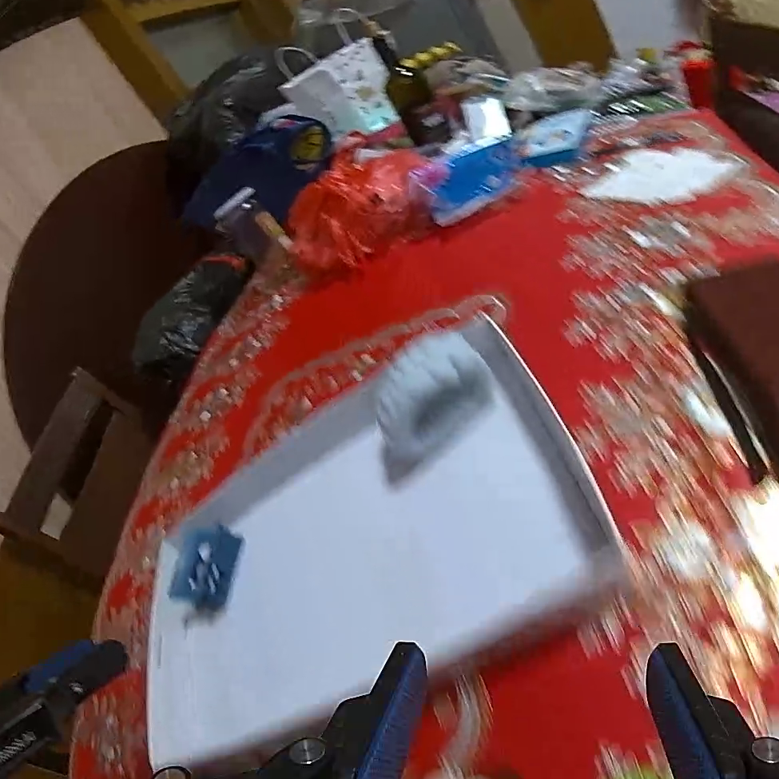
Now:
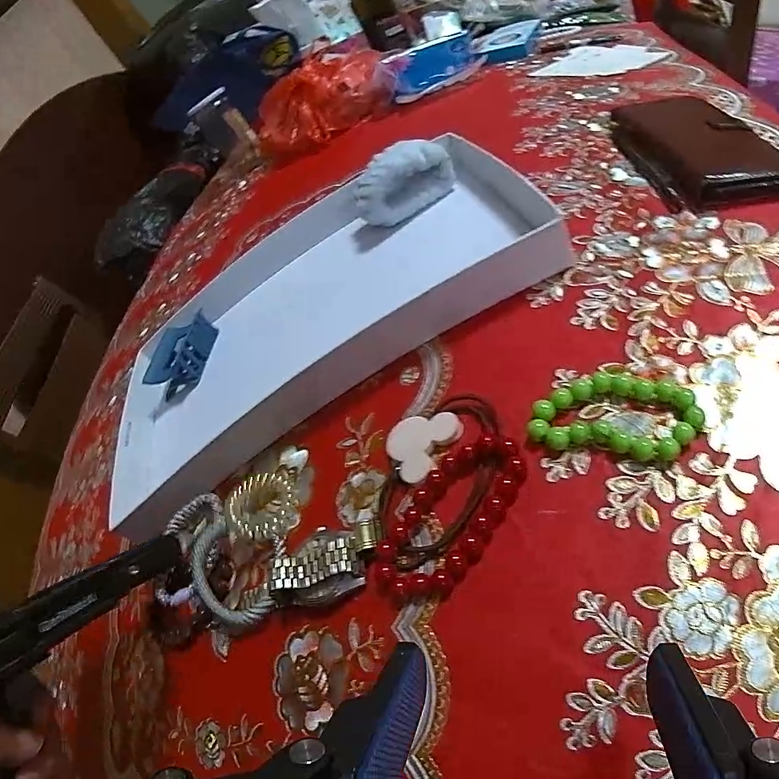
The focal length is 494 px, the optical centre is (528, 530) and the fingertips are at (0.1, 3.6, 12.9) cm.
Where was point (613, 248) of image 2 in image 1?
[682, 556]
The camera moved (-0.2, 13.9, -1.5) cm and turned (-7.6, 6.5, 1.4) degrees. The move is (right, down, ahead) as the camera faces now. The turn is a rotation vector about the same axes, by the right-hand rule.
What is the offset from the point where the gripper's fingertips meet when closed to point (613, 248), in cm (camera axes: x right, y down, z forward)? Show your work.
In image 1: (682, 556)
Lens distortion: too large to triangulate
Estimated depth ≈ 24.2 cm
Right of the camera ≈ 4.8 cm
Down from the camera ≈ -15.9 cm
From the fingertips = (right, down, depth) − fingertips = (4.8, -15.9, 24.2) − (0.1, 3.6, 12.9) = (4.7, -19.5, 11.3) cm
Between the fingers? no
